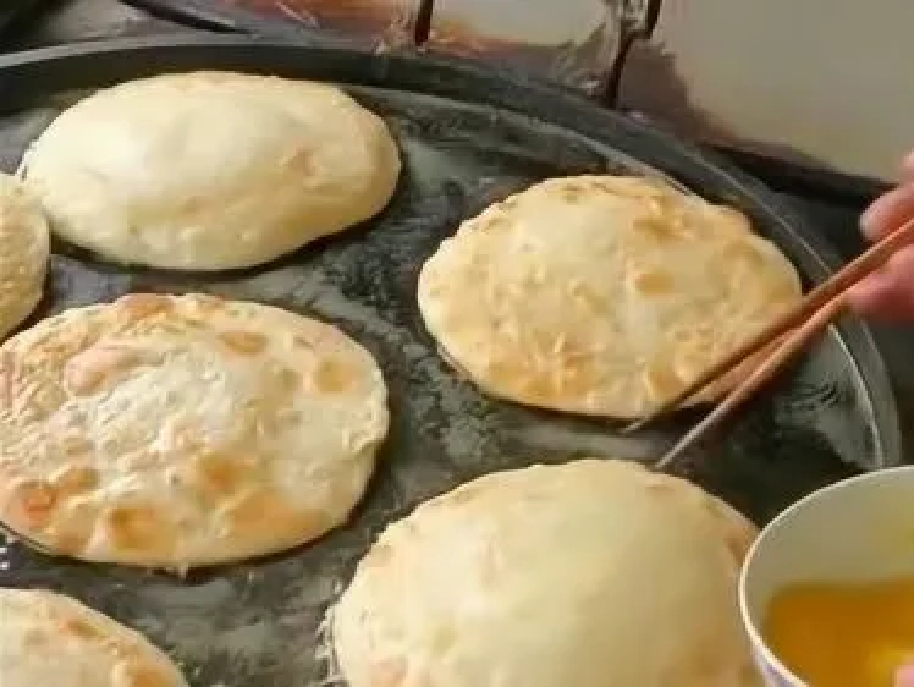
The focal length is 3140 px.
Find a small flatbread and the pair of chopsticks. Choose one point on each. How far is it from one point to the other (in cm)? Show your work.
Small flatbread: at (208, 169), depth ~ 118.6 cm
Pair of chopsticks: at (802, 319), depth ~ 109.4 cm
Offset in the image plane ~ 22.6 cm
Depth offset = 118.6 - 109.4 = 9.2 cm
Total distance = sqrt(offset in the image plane**2 + depth offset**2) = sqrt(22.6**2 + 9.2**2) = 24.4 cm
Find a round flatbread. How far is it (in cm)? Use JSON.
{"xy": [599, 294], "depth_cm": 115.9}
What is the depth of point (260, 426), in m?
1.092
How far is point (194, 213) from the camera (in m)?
1.172
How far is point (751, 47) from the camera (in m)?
1.484
